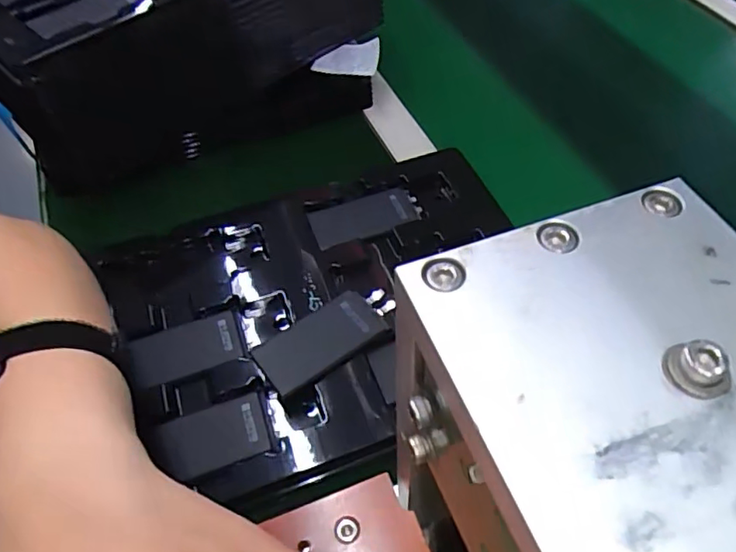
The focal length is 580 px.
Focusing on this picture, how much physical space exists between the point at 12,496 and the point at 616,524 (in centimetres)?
20.6

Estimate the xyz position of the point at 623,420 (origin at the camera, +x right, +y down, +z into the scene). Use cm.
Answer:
(4.9, 2.8, 10.9)

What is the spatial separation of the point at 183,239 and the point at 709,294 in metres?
0.40

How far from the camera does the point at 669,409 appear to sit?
0.11 metres

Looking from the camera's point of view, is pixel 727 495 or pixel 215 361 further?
pixel 215 361

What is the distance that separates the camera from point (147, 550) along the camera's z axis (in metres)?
0.19

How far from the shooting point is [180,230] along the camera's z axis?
467 millimetres

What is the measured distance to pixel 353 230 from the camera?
1.508 ft

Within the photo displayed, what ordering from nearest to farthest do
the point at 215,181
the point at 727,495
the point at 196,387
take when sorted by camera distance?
the point at 727,495 < the point at 196,387 < the point at 215,181

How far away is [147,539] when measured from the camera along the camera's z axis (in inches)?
7.49

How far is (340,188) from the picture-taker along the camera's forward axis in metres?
0.49

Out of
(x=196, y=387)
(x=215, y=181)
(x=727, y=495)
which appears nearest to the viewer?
(x=727, y=495)

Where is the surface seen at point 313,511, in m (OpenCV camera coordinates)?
(-0.022, 0.093, 0.231)

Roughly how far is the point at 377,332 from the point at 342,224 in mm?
114

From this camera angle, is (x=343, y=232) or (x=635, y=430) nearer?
(x=635, y=430)

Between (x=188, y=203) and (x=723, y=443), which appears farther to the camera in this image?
(x=188, y=203)

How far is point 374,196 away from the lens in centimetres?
48.1

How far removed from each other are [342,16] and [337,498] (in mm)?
499

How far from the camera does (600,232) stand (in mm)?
138

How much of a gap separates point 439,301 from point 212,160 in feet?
1.39

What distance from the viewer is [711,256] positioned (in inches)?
5.20

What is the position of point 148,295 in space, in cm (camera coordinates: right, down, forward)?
(-16.0, 1.4, 43.0)

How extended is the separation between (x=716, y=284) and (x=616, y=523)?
62mm
